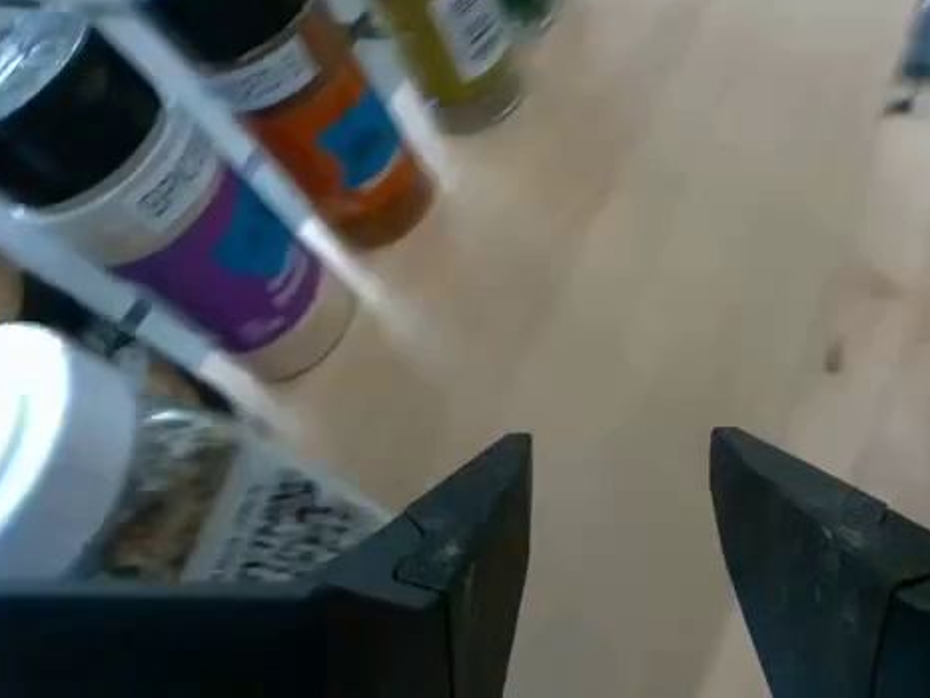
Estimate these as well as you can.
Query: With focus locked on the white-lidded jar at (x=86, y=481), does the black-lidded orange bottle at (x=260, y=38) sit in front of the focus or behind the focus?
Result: behind the focus
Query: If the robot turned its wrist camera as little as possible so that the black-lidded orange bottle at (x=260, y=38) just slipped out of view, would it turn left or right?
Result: right
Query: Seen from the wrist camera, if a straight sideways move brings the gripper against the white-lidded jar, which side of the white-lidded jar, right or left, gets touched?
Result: right
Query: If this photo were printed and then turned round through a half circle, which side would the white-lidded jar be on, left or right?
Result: right
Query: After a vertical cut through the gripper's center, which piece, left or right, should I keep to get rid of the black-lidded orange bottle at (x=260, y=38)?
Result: right
